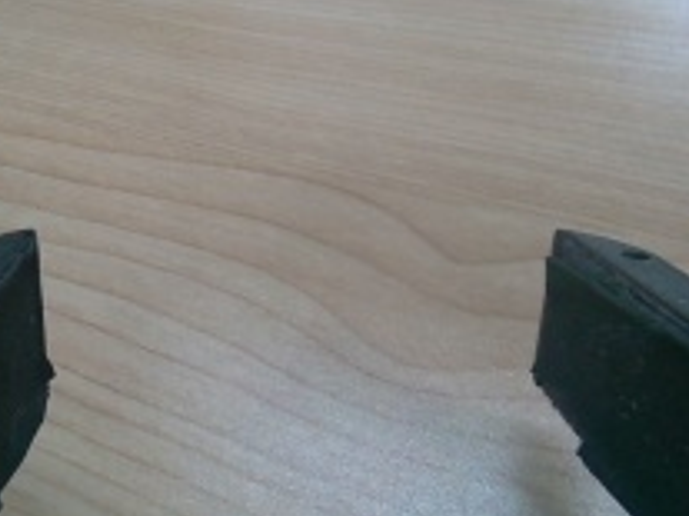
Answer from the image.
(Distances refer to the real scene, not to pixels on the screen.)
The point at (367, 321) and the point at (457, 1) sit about 10.3 centimeters from each other.
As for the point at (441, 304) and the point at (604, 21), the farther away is the point at (604, 21).
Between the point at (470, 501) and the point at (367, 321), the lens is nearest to the point at (470, 501).
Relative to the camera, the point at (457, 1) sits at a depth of 19.8 centimeters.
